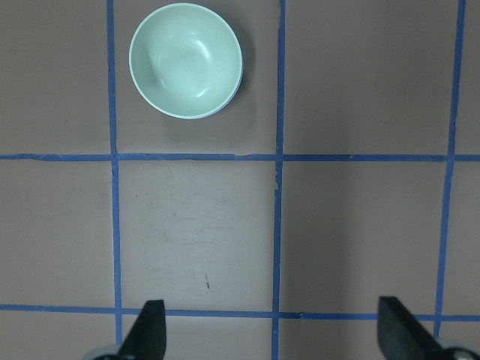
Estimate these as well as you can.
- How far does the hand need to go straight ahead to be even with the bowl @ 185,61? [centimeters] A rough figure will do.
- 35 centimeters
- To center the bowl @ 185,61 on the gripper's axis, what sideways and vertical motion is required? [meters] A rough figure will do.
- 0.09 meters left, 0.19 meters up
